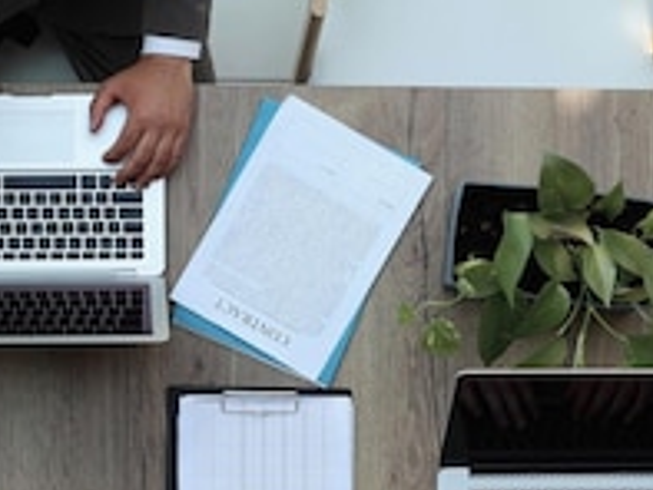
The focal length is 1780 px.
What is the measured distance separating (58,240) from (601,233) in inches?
25.9

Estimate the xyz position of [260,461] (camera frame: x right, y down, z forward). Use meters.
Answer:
(-0.08, 0.27, 2.17)

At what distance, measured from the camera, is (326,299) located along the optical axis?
2198 mm

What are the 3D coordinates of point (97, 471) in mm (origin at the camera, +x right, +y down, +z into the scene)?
(-280, 278, 2163)

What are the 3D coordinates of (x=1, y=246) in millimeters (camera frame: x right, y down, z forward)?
(-391, 2, 2145)

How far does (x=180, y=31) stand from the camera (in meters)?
2.26

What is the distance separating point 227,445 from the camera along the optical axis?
2170mm

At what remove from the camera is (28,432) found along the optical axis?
2.16 meters

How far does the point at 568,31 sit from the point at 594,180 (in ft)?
1.15

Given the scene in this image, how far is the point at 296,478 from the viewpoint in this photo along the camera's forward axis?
7.12 feet

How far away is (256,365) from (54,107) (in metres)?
0.40

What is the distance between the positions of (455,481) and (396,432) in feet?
0.31

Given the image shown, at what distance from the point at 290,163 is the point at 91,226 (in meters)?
0.26

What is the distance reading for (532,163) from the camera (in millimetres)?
2235

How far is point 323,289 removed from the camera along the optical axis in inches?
86.6

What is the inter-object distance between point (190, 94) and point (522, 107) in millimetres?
415

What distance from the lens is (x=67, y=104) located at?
2198mm

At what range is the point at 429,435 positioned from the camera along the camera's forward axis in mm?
2184
